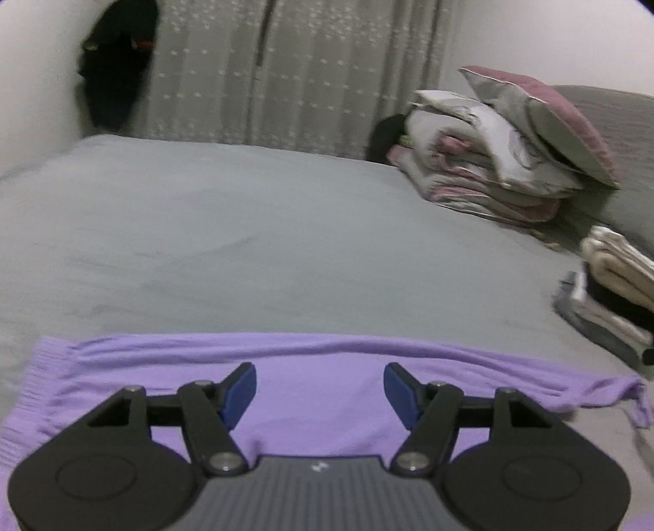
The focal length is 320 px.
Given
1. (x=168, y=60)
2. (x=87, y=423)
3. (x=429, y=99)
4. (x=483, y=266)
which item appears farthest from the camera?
(x=168, y=60)

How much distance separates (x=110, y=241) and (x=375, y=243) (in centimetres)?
39.0

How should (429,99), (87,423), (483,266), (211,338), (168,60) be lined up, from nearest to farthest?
1. (87,423)
2. (211,338)
3. (483,266)
4. (429,99)
5. (168,60)

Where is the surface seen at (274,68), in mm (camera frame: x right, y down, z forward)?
(-360, -1422, 1954)

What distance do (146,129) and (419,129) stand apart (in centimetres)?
204.0

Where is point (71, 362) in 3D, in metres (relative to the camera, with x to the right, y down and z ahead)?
(-0.197, 0.070, 0.179)

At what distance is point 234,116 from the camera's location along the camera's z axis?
6.829 feet

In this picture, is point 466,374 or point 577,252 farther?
point 577,252

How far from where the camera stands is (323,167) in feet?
3.41

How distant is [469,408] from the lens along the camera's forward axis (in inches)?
3.28

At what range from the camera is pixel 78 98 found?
5.091 ft

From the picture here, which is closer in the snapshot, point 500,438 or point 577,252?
point 500,438

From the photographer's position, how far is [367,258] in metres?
0.44

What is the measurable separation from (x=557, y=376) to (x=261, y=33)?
2.48 metres

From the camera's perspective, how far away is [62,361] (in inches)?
6.98

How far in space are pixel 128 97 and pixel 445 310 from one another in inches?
95.66

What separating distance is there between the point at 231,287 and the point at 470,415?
0.904 feet

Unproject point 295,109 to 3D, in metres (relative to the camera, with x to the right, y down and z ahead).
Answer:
(-0.219, -1.129, 2.113)

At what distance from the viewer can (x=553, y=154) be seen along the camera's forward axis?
2.388 feet

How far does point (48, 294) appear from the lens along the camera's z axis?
237 mm

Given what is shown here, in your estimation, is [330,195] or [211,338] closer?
[211,338]

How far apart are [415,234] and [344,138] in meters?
1.89

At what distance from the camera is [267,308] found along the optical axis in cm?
29.6
